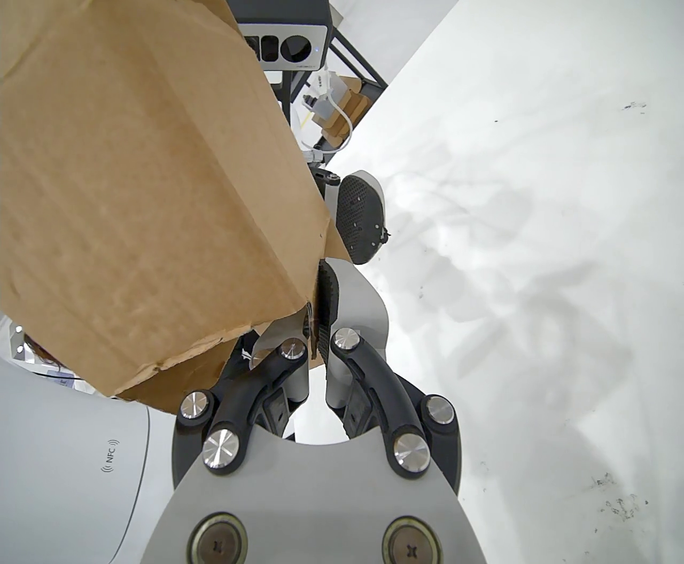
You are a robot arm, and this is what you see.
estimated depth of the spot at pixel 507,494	152 mm
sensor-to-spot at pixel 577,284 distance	165 mm
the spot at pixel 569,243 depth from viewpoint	176 mm
